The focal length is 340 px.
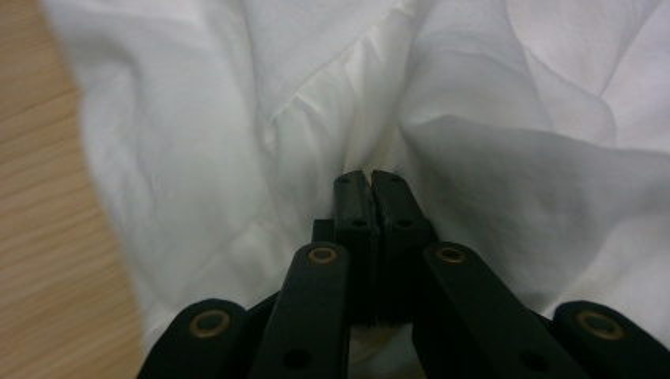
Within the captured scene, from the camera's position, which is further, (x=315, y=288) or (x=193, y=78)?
(x=193, y=78)

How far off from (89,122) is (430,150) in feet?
0.444

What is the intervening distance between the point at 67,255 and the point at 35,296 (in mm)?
16

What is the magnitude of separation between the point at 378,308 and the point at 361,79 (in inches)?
3.72

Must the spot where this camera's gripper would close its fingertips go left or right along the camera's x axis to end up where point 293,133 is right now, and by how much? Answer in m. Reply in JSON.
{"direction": "left", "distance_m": 0.025}

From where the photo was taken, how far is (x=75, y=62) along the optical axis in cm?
16.0

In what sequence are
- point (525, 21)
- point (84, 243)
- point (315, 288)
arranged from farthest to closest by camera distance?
1. point (525, 21)
2. point (84, 243)
3. point (315, 288)

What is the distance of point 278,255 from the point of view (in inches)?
4.22

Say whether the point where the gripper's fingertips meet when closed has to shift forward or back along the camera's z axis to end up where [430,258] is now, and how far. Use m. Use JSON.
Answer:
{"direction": "back", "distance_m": 0.040}

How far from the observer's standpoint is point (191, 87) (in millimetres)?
142

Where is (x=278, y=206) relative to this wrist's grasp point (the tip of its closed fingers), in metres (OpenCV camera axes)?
(-0.029, -0.001, 0.003)

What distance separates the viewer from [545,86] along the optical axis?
0.446 feet

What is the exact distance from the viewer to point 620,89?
0.467 ft

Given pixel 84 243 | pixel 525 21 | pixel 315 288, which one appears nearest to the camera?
pixel 315 288

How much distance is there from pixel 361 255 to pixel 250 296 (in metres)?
0.039

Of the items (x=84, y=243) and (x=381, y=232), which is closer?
(x=381, y=232)

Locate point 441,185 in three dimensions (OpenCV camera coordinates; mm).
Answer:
(33, -1, 104)

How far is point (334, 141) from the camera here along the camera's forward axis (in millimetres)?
125

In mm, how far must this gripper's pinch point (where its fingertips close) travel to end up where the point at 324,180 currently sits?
17

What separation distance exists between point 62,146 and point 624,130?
0.744ft

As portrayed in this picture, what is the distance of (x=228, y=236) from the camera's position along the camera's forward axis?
111 mm

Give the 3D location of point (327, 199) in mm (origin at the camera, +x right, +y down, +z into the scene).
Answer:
(-2, 4, 115)

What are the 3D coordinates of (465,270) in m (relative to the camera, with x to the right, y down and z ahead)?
(0.026, 0.016, 0.068)

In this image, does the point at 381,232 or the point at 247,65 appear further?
the point at 247,65

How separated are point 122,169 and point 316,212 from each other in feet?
0.237

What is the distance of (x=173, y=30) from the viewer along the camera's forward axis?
0.161m

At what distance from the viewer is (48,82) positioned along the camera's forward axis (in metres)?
0.157
